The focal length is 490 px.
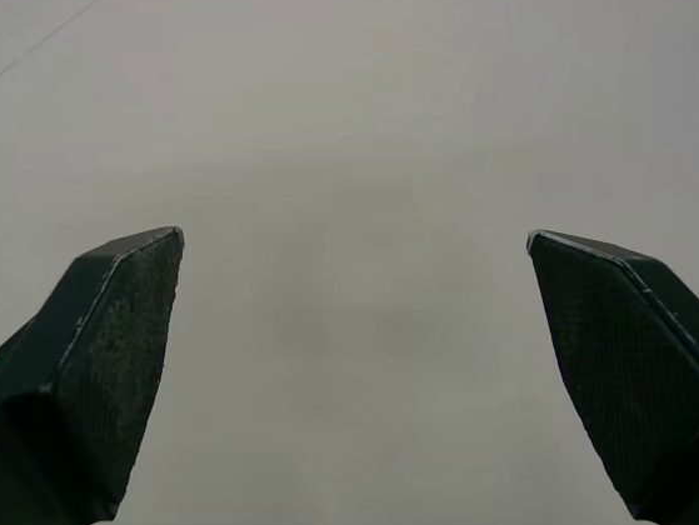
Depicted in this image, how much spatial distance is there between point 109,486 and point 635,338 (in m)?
0.074

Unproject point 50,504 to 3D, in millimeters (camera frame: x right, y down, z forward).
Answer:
(-37, 30, 58)

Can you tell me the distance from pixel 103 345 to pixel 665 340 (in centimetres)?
7.2

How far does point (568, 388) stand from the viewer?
0.087m

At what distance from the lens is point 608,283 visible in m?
0.074

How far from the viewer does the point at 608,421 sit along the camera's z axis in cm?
7.4

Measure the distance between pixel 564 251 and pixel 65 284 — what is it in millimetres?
79

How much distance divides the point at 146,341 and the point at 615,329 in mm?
71

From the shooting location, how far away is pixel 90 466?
0.197ft

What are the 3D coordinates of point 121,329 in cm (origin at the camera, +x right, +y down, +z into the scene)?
(-3.2, 0.9, 6.8)

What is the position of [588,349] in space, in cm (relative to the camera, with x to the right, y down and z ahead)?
(3.8, 1.4, 8.0)

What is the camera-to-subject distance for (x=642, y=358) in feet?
0.220

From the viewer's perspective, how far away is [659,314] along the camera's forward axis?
0.065m

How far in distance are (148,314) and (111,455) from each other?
0.073 ft

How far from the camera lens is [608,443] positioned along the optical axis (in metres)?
0.075

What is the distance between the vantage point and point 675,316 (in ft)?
0.208

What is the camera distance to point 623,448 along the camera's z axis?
7.1 cm

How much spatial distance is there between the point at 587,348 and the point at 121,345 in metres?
0.071
